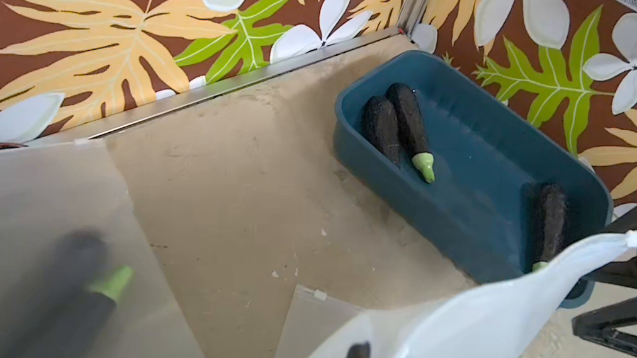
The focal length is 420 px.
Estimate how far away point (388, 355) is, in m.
0.089
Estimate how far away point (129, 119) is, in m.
0.499
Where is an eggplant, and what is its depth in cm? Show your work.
Location: (401, 95)
Opposite edges: (397, 82), (427, 182)
Apparent size = sqrt((427 - 397)^2 + (182 - 82)^2) = 104 px
Physical size: about 14.9 cm
Distance = focal length * physical size / apparent size = 420 * 14.9 / 104 = 60.2 cm
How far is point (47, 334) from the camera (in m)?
0.300
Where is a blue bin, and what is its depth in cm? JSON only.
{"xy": [494, 155], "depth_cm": 65.0}
